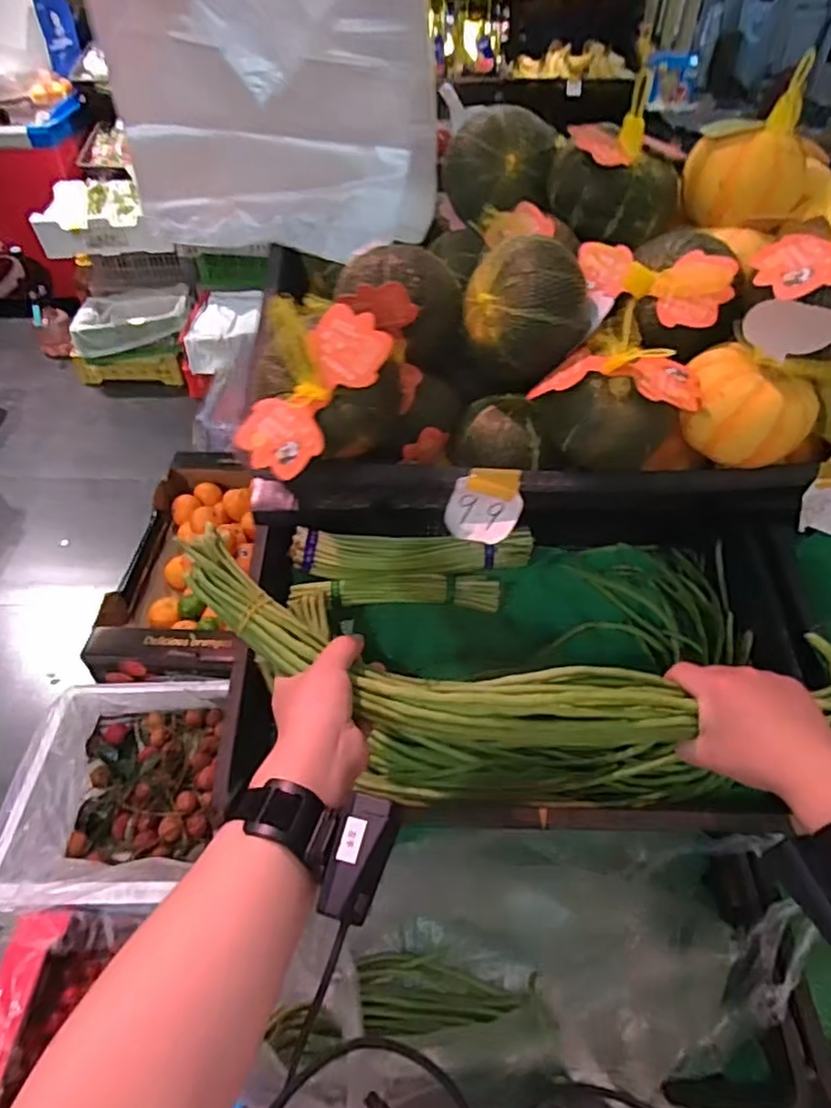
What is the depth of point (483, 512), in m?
0.511
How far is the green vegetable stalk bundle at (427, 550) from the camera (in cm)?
79.5
